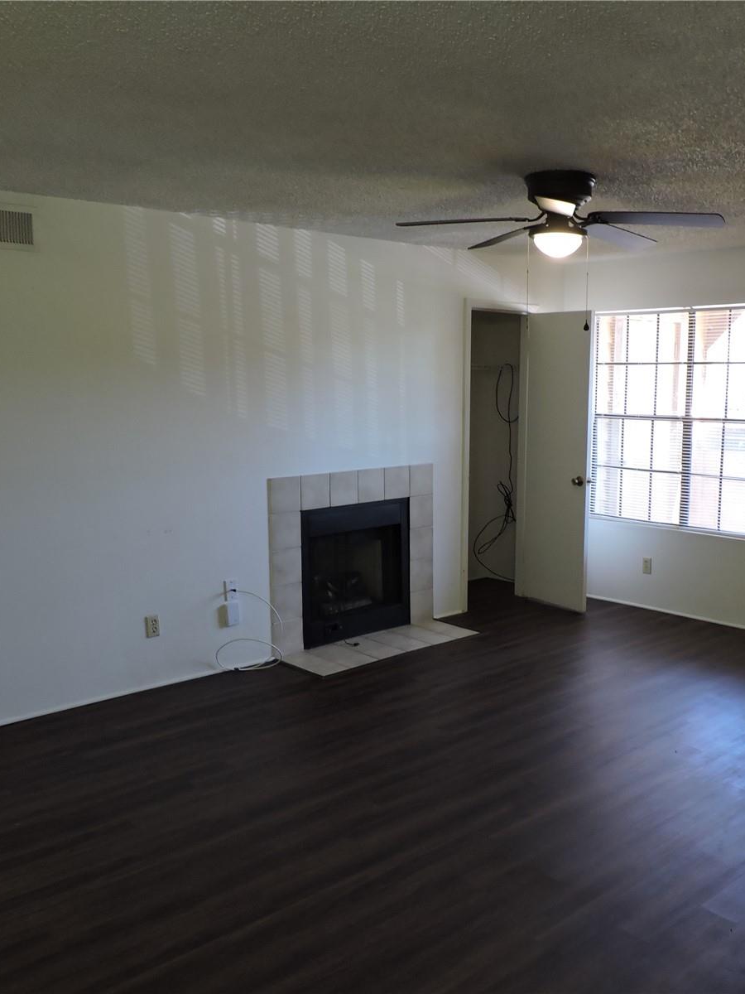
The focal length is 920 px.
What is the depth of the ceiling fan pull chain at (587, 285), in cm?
375.6
